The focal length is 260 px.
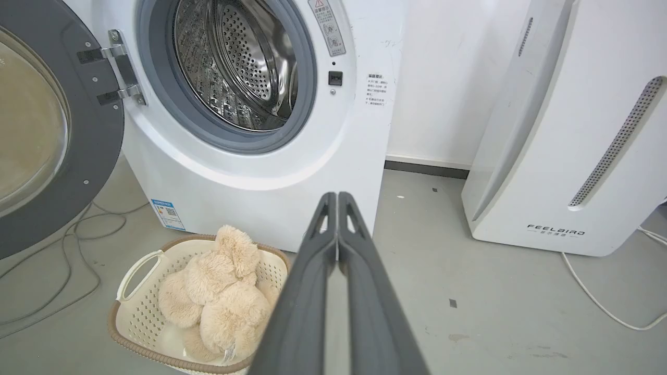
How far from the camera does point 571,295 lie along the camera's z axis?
61.2 cm

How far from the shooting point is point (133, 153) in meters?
0.589

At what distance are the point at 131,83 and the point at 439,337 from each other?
82.6 cm

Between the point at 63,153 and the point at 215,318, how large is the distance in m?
0.387

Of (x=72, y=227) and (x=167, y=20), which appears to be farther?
(x=72, y=227)

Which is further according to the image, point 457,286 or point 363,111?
point 457,286

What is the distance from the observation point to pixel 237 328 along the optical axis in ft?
1.503

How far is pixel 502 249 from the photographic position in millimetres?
731

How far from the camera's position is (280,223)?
61.9cm

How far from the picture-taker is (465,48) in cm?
74.3

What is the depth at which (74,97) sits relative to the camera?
0.406 meters

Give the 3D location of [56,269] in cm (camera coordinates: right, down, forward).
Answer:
(-75.5, 23.5, 66.2)

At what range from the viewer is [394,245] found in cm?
74.6

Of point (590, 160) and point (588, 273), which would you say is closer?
point (590, 160)

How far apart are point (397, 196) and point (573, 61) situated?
58.9 centimetres

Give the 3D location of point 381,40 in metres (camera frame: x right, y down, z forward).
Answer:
(0.068, -0.197, 0.349)

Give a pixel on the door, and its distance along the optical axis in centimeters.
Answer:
(47, 130), 38.8 centimeters

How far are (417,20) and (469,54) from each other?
0.186m
